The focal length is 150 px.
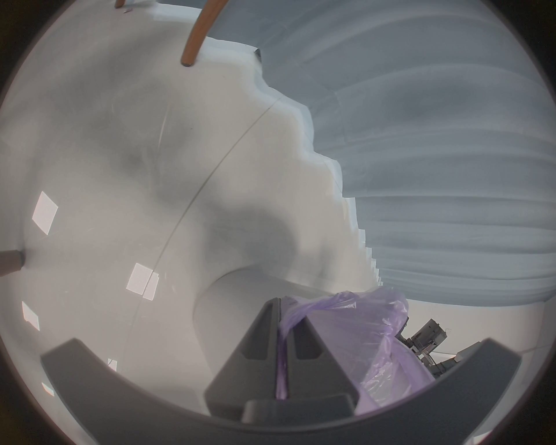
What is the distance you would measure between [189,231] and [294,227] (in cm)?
23.8

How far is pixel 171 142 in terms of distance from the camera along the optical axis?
0.17 metres

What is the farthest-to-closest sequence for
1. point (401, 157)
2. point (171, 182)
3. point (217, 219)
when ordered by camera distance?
1. point (401, 157)
2. point (217, 219)
3. point (171, 182)

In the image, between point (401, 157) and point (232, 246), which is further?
point (401, 157)

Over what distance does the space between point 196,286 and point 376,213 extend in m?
0.62

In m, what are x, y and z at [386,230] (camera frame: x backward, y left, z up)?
(-0.529, -0.442, -0.031)

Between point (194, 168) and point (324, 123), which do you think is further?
point (324, 123)

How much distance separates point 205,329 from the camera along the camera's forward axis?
0.17 meters

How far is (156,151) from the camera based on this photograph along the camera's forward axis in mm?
161

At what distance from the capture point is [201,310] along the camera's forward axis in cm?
19.8

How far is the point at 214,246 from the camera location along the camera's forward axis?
0.23m

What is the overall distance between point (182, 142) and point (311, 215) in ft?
1.15

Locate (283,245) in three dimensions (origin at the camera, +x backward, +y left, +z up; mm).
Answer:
(-346, -12, -52)

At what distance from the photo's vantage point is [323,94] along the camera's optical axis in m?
0.28

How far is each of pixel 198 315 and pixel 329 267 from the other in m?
0.43

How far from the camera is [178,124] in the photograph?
0.17 metres

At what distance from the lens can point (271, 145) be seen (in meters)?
0.31

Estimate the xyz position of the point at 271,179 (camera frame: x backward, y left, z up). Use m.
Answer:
(-0.312, 0.014, 0.093)

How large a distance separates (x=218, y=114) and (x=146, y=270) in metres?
0.28

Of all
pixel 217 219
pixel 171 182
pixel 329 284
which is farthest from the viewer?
pixel 329 284

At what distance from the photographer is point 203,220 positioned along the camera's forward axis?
0.22 metres

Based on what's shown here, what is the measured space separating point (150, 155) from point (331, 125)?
1.230ft

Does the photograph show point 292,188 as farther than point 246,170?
Yes
